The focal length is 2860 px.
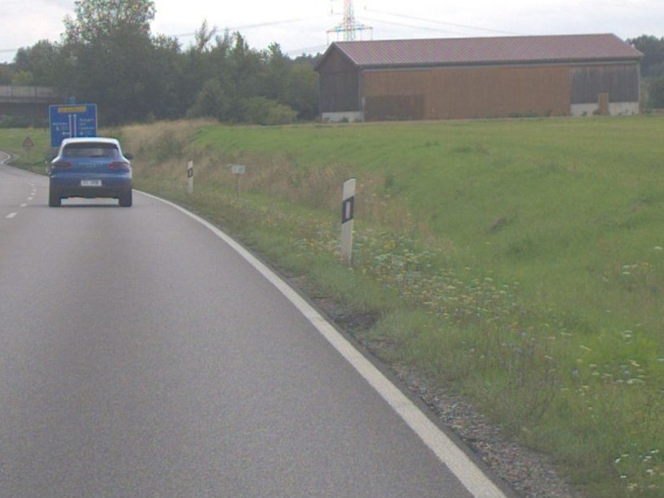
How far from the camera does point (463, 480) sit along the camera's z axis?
40.7 ft

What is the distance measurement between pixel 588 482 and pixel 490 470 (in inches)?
18.8

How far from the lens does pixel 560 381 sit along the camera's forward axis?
54.5ft

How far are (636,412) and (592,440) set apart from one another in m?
0.75

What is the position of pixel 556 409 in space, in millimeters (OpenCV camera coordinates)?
(1144, 807, 14670)

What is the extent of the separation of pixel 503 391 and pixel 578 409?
148 cm

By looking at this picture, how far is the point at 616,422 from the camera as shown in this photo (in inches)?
553

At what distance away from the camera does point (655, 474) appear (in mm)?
12489

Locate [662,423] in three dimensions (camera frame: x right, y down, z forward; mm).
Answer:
(1541, 807, 13477)

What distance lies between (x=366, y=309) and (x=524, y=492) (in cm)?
1241

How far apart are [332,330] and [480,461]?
8.25 metres

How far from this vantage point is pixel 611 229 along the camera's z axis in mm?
36091

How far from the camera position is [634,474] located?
12.5 meters

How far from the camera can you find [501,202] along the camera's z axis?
51224 mm

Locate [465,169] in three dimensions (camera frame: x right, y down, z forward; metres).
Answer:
(2.96, -1.74, 63.20)

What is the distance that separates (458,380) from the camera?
57.7 ft

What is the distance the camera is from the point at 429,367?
18.8m
